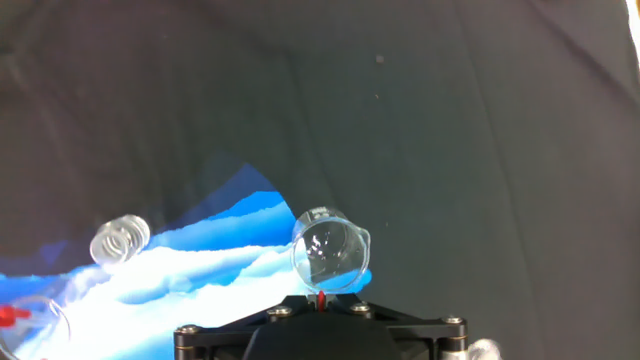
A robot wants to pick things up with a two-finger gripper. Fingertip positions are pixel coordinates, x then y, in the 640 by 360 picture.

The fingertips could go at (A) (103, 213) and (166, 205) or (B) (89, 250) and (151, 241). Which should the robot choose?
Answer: B

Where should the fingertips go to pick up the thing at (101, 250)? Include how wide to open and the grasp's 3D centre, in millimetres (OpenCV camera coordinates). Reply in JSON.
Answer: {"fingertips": [[100, 215], [138, 263]], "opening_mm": 65, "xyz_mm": [-220, 57, 488]}

